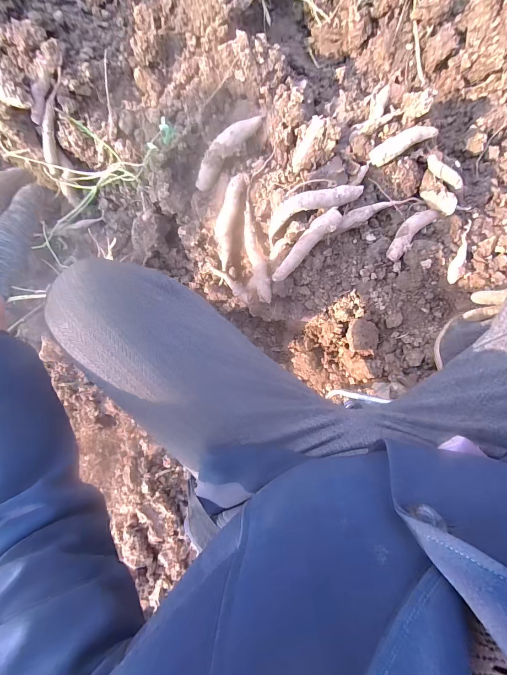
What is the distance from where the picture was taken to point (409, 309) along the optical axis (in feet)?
2.259

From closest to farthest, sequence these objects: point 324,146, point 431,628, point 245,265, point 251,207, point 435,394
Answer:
point 431,628
point 435,394
point 324,146
point 251,207
point 245,265

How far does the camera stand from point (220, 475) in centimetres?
36.9

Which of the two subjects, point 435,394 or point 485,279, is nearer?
point 435,394

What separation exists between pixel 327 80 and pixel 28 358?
87.6 cm

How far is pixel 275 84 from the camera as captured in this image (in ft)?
2.183

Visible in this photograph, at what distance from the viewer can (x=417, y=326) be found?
0.703 meters

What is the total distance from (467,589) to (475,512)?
58 millimetres

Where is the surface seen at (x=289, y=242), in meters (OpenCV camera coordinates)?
(0.074, -0.195, 0.640)

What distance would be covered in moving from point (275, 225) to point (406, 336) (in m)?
0.385

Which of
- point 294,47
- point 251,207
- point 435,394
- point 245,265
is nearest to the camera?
point 435,394

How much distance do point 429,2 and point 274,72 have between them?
408 millimetres

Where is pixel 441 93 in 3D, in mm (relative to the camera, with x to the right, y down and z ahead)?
(470, -611, 781)

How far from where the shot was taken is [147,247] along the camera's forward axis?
2.466 ft

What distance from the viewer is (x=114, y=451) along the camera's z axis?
740 millimetres

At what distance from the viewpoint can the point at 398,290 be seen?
0.677 m

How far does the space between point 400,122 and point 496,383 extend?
0.582m

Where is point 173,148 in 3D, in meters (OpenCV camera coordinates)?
(-0.176, -0.418, 0.692)

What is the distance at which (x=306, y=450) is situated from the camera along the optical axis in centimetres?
37.9

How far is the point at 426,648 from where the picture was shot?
134 millimetres

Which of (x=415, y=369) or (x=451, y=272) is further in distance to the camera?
(x=415, y=369)

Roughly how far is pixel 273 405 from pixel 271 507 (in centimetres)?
18.9

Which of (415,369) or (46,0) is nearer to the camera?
(415,369)
